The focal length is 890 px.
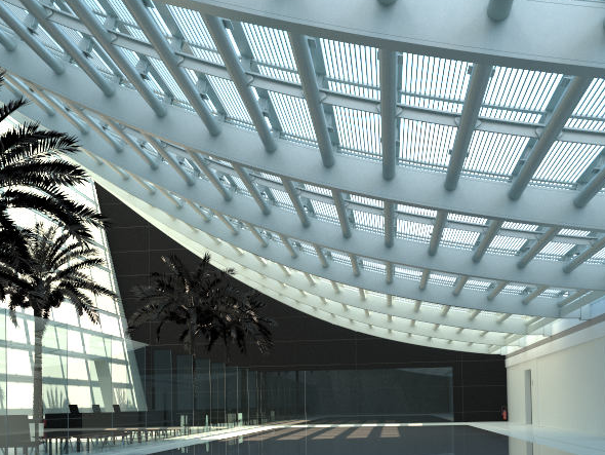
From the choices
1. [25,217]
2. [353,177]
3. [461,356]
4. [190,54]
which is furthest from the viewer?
[461,356]

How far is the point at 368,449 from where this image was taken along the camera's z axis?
1947 centimetres

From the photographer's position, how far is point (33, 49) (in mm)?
14227

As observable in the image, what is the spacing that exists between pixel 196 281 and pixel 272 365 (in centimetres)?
1250

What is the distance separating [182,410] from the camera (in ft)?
87.1

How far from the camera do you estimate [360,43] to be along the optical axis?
8.48m

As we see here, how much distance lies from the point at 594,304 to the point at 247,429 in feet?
53.7

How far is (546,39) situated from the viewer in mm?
8119

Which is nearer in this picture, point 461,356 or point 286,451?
point 286,451

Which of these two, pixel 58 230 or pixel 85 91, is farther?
pixel 58 230

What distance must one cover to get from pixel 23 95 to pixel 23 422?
382 inches

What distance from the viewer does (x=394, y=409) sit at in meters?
42.5

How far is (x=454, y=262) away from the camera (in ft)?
65.8

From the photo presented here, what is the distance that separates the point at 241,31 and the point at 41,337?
769cm

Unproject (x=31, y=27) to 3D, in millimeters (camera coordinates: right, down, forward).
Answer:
(-4112, -2986, 13980)

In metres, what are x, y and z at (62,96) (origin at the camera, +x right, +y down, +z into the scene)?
(-3.99, -2.15, 15.16)

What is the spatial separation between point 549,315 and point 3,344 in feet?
53.6

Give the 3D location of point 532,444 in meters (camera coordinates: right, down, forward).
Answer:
(5.37, 5.02, 20.68)

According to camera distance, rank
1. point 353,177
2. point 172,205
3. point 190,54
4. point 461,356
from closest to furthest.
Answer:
point 190,54, point 353,177, point 172,205, point 461,356

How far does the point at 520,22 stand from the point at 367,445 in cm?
1501

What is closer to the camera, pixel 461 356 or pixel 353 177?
pixel 353 177

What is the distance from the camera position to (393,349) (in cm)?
4436

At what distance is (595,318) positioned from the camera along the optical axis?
25.0 metres
